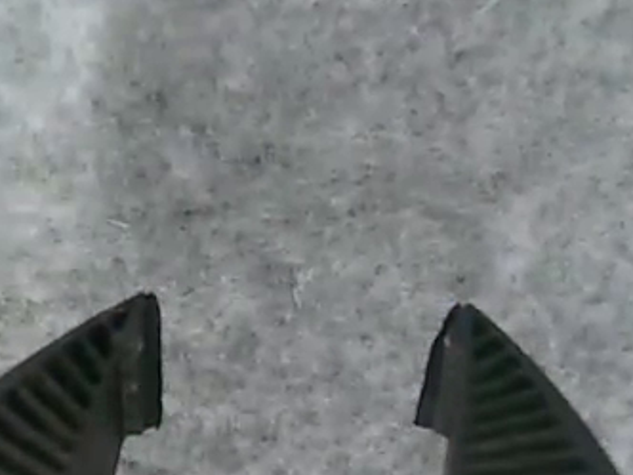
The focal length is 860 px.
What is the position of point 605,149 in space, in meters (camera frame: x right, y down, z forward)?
(0.045, -0.014, 0.141)

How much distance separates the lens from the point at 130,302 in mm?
121

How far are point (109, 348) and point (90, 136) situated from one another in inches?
1.42

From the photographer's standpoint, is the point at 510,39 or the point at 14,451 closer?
the point at 14,451

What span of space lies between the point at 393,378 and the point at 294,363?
17mm

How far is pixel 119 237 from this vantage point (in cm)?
13.5

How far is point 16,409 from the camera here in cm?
9.8

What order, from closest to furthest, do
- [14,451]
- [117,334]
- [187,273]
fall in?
1. [14,451]
2. [117,334]
3. [187,273]

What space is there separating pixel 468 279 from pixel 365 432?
31 mm

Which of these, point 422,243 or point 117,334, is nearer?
point 117,334

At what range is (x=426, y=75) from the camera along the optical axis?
0.135 meters

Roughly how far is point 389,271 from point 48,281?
55 millimetres

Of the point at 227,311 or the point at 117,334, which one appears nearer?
the point at 117,334

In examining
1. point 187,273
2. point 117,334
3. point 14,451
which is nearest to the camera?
point 14,451

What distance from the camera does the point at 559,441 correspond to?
0.336ft

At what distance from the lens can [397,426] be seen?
14.8 cm

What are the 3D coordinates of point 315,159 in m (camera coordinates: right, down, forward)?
(0.000, -0.012, 0.136)

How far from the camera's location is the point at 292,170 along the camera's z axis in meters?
0.136

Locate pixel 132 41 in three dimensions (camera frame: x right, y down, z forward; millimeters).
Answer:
(-28, -30, 129)

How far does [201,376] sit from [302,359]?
1.7 centimetres

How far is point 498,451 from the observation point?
0.330 ft

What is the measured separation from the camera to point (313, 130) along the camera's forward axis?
0.135 meters

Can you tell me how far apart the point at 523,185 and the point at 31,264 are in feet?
0.261
